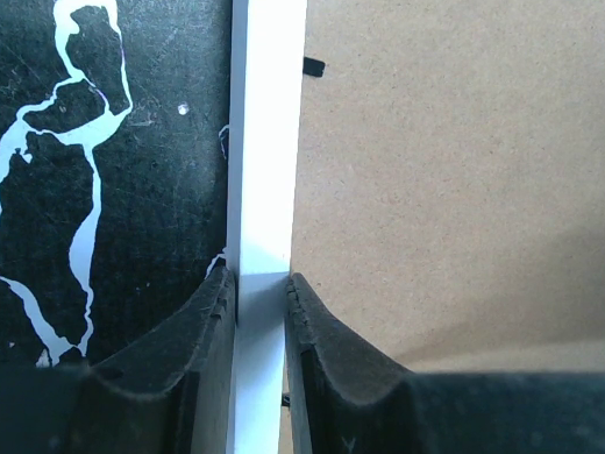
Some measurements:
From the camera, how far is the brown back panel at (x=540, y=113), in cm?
17.0
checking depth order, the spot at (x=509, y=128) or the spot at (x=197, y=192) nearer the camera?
spot at (x=197, y=192)
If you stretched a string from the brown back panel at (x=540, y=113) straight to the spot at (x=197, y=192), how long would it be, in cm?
11.5
